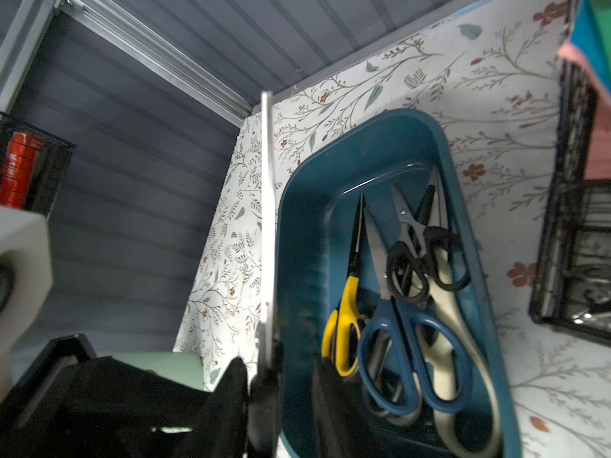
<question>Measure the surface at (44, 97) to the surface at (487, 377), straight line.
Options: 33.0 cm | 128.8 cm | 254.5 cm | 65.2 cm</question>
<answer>65.2 cm</answer>
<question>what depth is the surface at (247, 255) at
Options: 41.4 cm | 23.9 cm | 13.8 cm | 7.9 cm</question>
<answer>41.4 cm</answer>
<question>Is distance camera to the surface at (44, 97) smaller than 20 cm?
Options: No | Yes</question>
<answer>No</answer>
